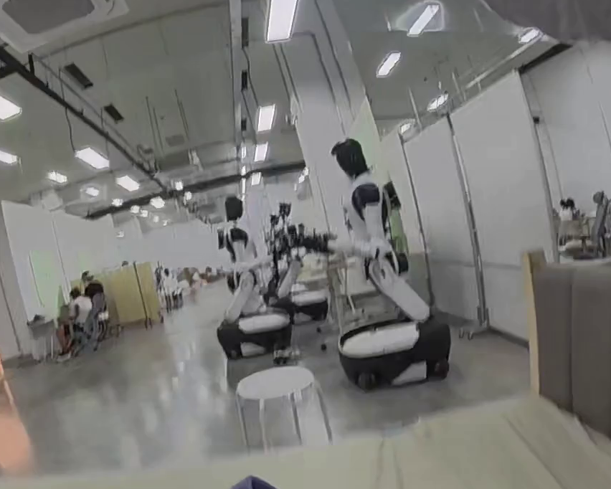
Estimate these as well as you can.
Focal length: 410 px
more distant of point [370, 330] / point [164, 31]:
point [164, 31]
more distant of point [257, 386] / point [467, 353]:
point [467, 353]
more distant of point [112, 221] / point [394, 256]:
point [112, 221]
measured depth of point [499, 225] (meters):
2.9
direct distance point [112, 221]–point [257, 386] (meters):
7.4
point [467, 353] → point [164, 31] length (meters):
6.7
straight-line distance point [370, 330] to point [499, 225] (meters):
1.3
